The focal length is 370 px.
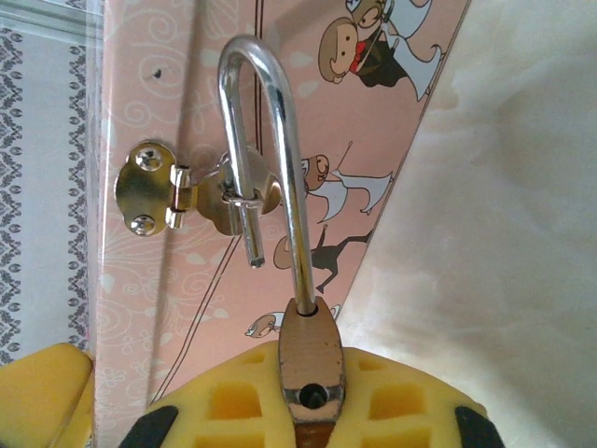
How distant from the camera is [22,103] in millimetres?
573

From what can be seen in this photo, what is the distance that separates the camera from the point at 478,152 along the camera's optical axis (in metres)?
0.093

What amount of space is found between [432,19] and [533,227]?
0.058m

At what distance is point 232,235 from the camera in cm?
10.4

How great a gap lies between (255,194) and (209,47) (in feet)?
0.119

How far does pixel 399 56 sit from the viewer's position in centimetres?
9.7

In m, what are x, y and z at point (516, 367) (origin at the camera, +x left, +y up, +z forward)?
(-0.051, -0.034, 0.085)

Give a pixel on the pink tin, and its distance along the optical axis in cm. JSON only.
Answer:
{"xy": [187, 309], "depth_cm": 11.6}

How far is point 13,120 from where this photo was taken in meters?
0.565

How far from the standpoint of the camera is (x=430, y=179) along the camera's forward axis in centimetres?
10.6

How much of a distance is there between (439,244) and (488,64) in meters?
0.048

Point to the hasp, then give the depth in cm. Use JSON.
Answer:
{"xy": [163, 191], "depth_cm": 9.1}

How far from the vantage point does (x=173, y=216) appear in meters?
0.093

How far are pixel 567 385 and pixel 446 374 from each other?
3.1cm

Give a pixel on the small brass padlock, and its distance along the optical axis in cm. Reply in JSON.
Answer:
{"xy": [312, 359], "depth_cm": 7.2}

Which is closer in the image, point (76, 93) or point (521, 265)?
point (521, 265)

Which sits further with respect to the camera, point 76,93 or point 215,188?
point 76,93

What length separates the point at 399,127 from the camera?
0.108 meters

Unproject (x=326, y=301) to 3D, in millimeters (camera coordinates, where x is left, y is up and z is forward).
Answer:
(-10, -29, 136)

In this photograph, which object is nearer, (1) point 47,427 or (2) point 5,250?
(1) point 47,427
